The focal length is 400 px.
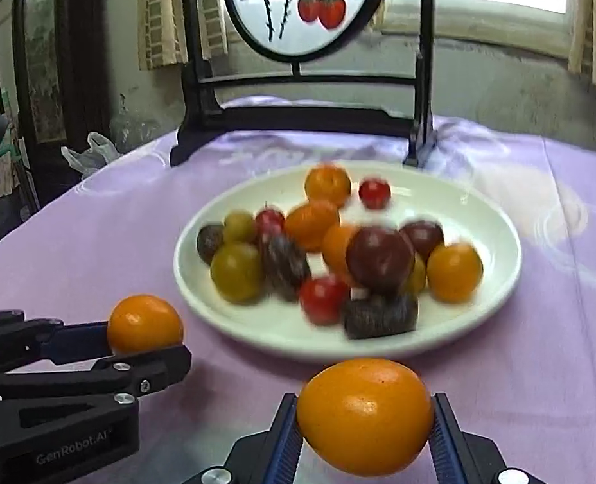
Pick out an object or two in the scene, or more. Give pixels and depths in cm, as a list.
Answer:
- orange (366, 416): 9.6 cm

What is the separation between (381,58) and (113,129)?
3.701 feet

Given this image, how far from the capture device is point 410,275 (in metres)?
0.22

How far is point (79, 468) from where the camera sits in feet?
0.29

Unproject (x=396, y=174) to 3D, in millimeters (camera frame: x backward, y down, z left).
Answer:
(-378, -68, -95)

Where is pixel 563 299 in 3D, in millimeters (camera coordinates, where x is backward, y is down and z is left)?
(-239, 37, -192)

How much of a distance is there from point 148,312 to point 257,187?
0.22 meters

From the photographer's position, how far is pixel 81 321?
285 millimetres

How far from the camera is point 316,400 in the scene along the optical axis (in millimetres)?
106

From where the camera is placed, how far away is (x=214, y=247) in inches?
11.43

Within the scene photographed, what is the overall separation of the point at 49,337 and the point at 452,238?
0.29m

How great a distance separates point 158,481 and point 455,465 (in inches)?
6.39

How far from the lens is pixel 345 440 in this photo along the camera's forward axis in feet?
0.32

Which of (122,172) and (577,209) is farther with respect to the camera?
(122,172)

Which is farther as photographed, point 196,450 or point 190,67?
point 190,67

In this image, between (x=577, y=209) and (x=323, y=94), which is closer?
(x=577, y=209)

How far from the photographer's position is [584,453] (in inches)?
5.62

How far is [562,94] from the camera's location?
2.718ft
